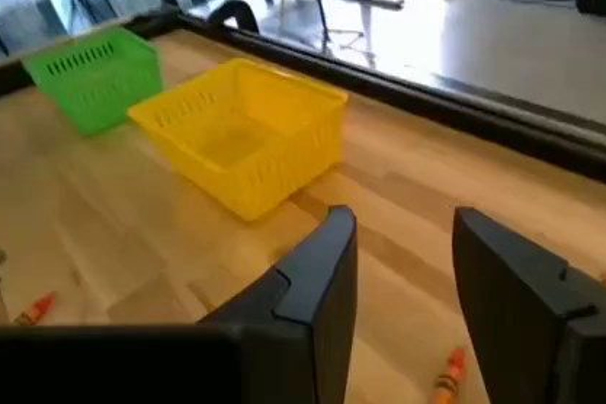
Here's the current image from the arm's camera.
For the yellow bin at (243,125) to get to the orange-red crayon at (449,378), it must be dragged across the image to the right.
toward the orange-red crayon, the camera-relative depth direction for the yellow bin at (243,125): closer
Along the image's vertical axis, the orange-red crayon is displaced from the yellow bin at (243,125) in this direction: down.
